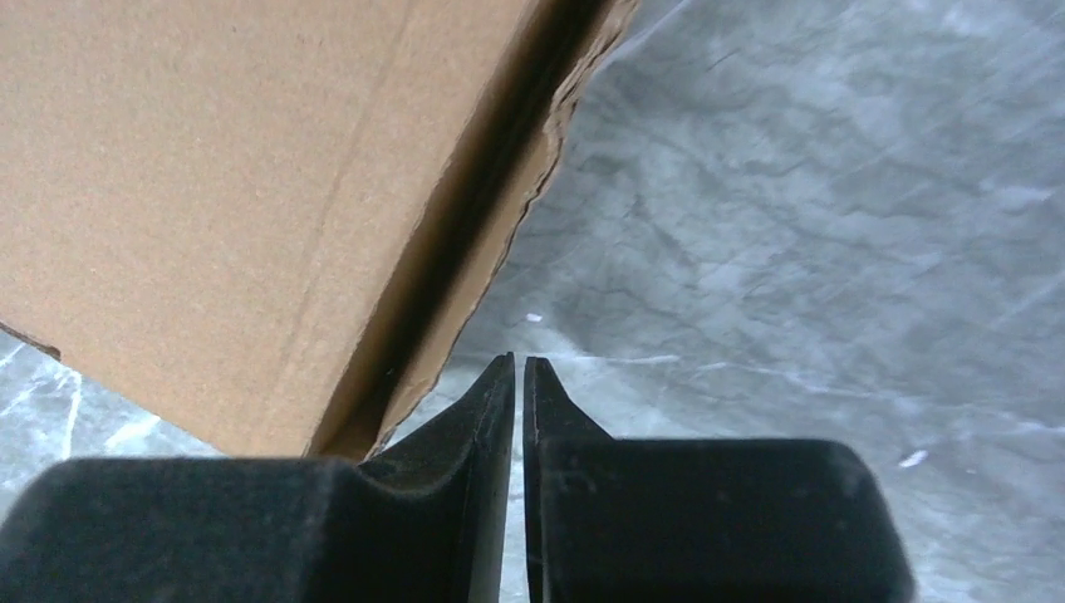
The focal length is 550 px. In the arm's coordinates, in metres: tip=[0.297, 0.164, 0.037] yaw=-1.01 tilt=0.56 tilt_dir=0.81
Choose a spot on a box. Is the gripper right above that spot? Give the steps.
Box: at (283, 156)
Spot straight below the gripper: (537, 330)
Gap right in the picture ≈ -0.039 m
Gap up in the picture ≈ 0.059 m
Picture right, in the arm's axes = (cos(yaw), sin(yaw)) = (cos(-1.01), sin(-1.01)) = (0.532, -0.847)
Picture up, in the arm's axes = (-sin(yaw), cos(yaw)) = (0.847, 0.532)
Move = gap right × picture right + gap up × picture up = -0.039 × (0.532, -0.847) + 0.059 × (0.847, 0.532) = (0.029, 0.064) m
New position = tip + move = (0.297, 0.164) + (0.029, 0.064) = (0.326, 0.228) m
Length of the move = √(0.029² + 0.064²) = 0.070 m
Lined up (within 0.02 m)? 0.070 ≥ 0.02, so no
